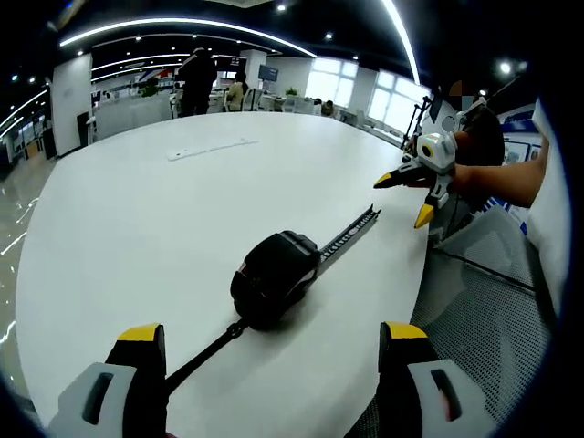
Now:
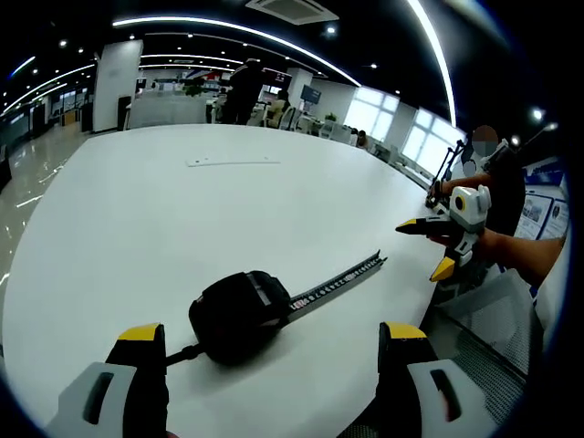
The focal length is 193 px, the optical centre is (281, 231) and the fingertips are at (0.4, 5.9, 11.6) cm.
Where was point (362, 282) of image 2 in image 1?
[364, 234]
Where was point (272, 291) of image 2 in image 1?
[306, 245]
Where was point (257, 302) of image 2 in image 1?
[298, 255]
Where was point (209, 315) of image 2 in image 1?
[254, 281]
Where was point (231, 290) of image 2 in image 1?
[272, 250]
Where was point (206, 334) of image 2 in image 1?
[251, 304]
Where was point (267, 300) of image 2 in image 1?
[307, 251]
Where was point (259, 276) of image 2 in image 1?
[290, 234]
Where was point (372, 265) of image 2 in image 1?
[369, 218]
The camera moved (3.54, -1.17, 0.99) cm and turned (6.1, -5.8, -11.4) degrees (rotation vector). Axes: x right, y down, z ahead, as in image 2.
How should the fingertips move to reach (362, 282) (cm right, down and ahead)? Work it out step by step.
Same point in image 1: (364, 234)
Lens distortion: too large to triangulate
Depth by eye ≈ 27.7 cm
Right of the camera ≈ 12.7 cm
Down from the camera ≈ 8.1 cm
Offset = (right, down, depth) - fingertips = (12.7, 8.1, 27.7) - (0.4, 5.9, 11.6) = (12.3, 2.2, 16.1) cm
Between the fingers? no
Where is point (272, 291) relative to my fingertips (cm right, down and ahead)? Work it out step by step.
Same point in image 1: (306, 245)
Lens distortion: small
Without the rotation = (306, 245) rotated by (-6.1, 5.8, 11.4) degrees = (321, 273)
Parallax in x = 321 - 272 = 49 px
Pixels from centre = 321 - 281 = 40 px
Depth = (focal length · move right - pixels from centre · move ahead) / parallax = (193 · 3.54 - 40 · 0.99) / 49 = (683.22 - 39.6) / 49 = 643.62 / 49 = 13.1 cm
Right of the camera ≈ -0.7 cm
Down from the camera ≈ 4.3 cm
Offset = (right, down, depth) - fingertips = (-0.7, 4.3, 13.1) - (0.4, 5.9, 11.6) = (-1.1, -1.6, 1.5) cm
Between the fingers? no
